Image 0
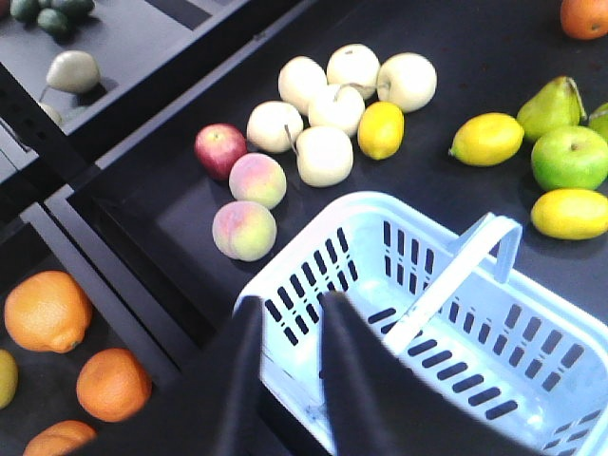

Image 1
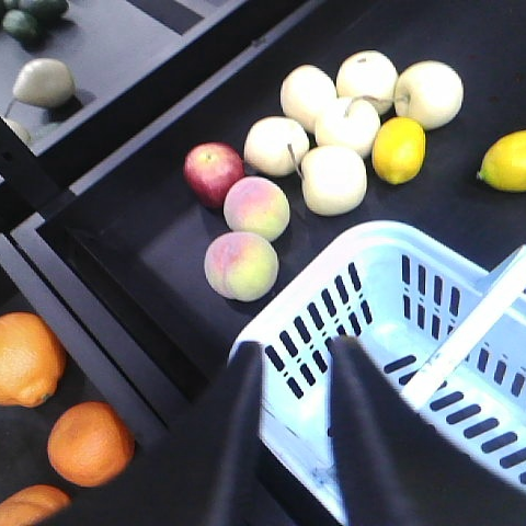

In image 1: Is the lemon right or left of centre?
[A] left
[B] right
B
